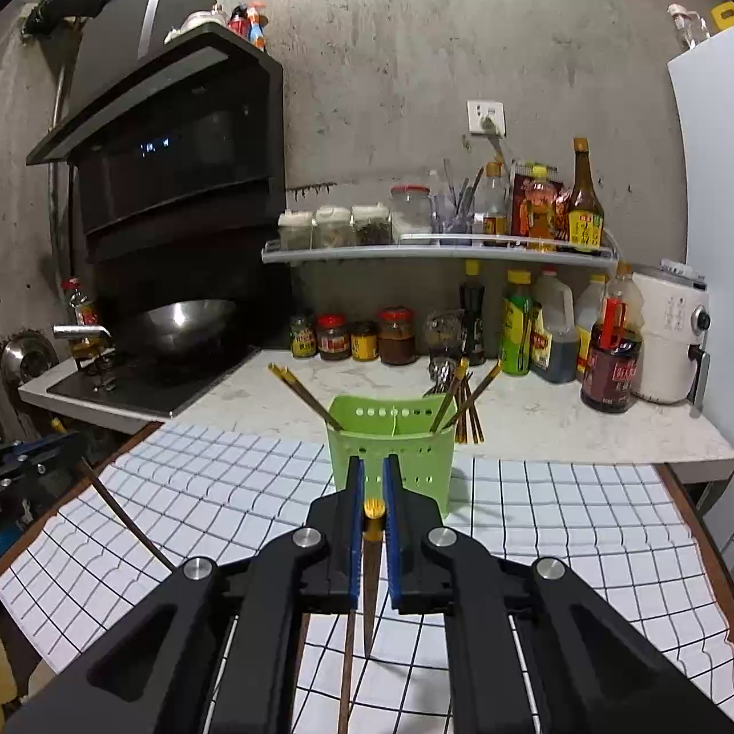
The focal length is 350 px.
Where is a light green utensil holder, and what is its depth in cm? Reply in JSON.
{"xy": [365, 439], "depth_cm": 36.0}
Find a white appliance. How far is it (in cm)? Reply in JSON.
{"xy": [666, 338], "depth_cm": 53.1}
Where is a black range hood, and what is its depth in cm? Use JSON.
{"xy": [174, 153], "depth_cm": 74.3}
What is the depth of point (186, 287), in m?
0.97
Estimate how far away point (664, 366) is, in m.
0.56
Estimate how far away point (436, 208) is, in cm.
67.9
